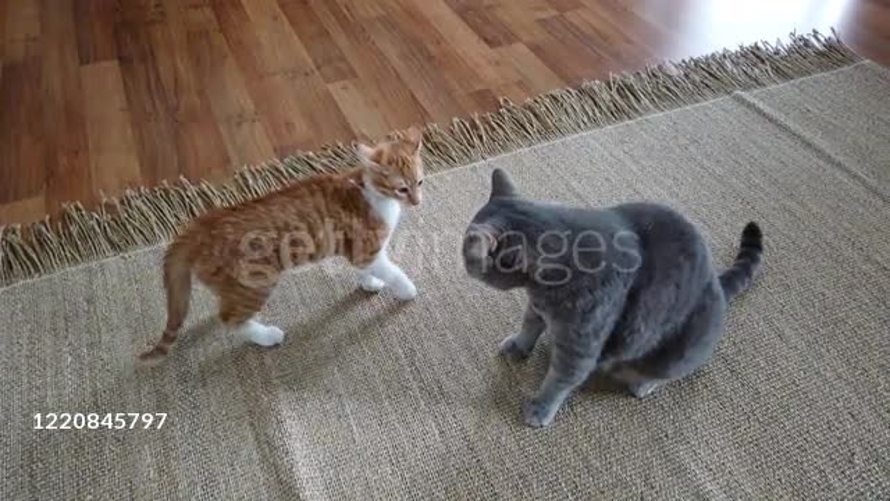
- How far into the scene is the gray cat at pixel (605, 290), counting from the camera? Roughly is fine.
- 108 cm
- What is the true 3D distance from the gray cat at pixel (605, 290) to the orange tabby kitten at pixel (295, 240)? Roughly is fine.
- 44 cm
